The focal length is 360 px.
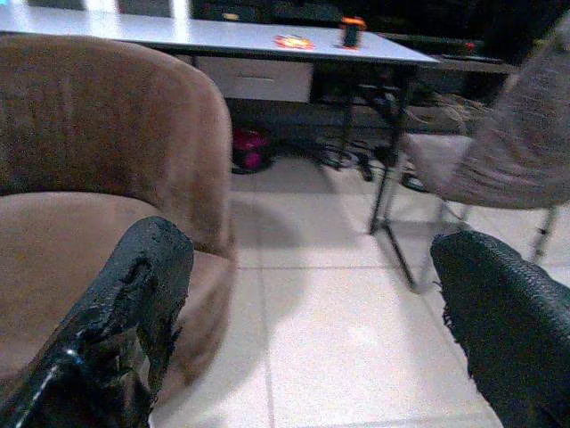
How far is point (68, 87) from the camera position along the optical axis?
86.2 centimetres

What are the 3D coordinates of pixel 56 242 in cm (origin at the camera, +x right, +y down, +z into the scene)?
(-46.0, 6.3, 71.9)

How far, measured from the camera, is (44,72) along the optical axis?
857 mm

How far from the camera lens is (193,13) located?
5.063ft

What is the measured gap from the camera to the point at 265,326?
3.542ft

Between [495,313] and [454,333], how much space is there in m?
0.02

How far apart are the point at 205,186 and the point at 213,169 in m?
0.04

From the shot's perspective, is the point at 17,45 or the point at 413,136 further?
the point at 413,136

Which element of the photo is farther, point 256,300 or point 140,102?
point 256,300

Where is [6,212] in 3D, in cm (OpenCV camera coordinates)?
(-63.3, 0.5, 81.2)

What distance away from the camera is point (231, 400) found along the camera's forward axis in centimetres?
88.0

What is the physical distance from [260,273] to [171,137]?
0.66 metres

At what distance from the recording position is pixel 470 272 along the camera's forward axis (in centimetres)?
8.5

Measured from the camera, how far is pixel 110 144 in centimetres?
88.1

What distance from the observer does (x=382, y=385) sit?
0.95 m

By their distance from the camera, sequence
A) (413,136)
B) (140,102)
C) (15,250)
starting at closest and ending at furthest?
(15,250), (140,102), (413,136)

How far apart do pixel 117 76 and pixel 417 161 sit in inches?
37.33

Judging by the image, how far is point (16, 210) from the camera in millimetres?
818

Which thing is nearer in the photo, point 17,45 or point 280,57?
point 17,45

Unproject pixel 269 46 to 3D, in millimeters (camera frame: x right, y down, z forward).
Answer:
(-46, -482, 1055)

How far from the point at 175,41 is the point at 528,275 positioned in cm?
110.1

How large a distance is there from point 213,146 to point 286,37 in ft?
2.43

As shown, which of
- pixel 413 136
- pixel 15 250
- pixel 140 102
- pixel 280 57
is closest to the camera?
pixel 15 250
